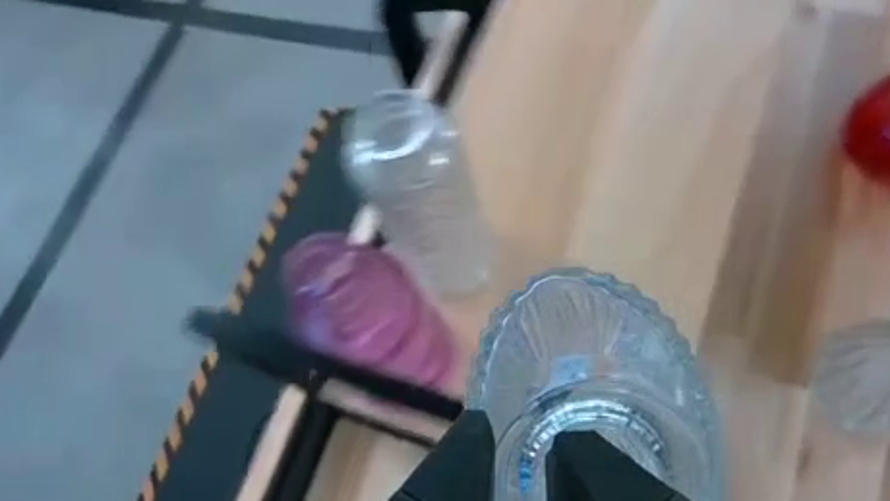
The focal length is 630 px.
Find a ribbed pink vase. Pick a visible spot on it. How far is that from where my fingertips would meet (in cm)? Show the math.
Where the fingertips would meet: pixel (526, 443), depth ≈ 11.0 cm
Ribbed pink vase: pixel (368, 318), depth ≈ 27.4 cm
Forward = object depth - fingertip depth = 27.4 - 11.0 = 16.4 cm
Right of the fingertips ≈ -5.4 cm
Down from the fingertips ≈ -2.6 cm
Total distance = √(forward² + right² + down²) = √(16.4² + (-5.4)² + (-2.6)²) = 17.5 cm
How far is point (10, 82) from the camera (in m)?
1.88
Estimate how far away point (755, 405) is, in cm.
37.2
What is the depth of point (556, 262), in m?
0.38
